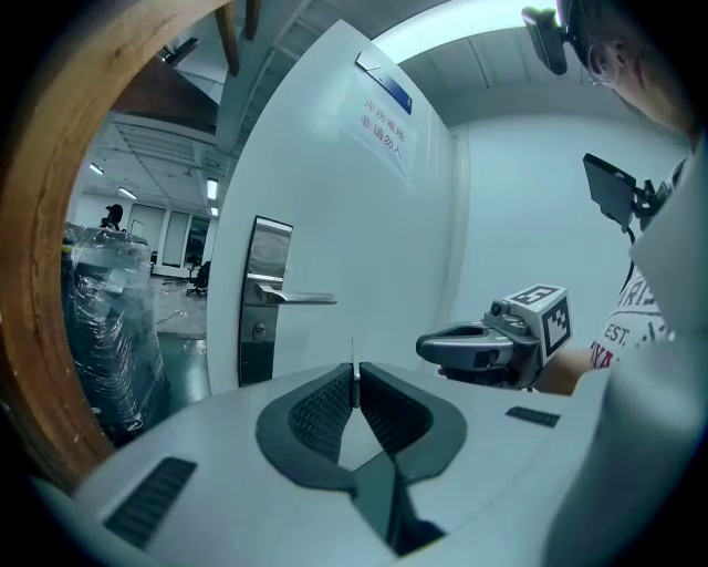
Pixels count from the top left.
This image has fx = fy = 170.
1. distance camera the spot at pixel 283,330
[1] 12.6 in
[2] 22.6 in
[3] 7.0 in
1
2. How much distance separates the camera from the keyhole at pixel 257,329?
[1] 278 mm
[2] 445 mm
1
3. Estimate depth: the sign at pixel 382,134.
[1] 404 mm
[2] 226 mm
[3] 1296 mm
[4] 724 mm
1
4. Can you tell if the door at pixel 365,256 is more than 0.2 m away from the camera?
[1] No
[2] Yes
2
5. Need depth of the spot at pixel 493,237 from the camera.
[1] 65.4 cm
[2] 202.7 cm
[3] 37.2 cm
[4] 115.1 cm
1
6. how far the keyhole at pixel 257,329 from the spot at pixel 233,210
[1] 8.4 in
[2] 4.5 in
1
